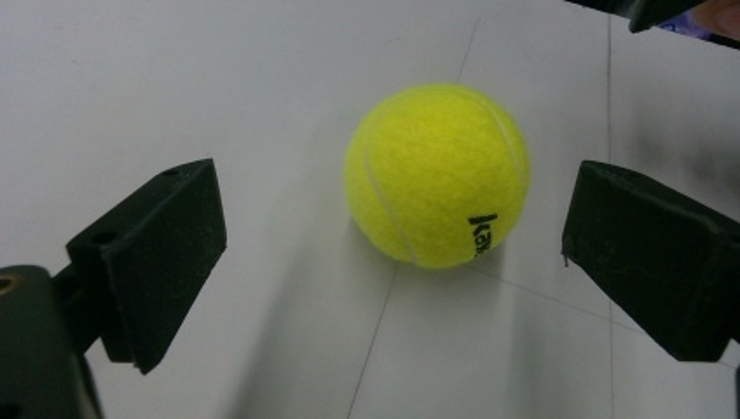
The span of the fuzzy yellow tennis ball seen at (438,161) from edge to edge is 61 millimeters.
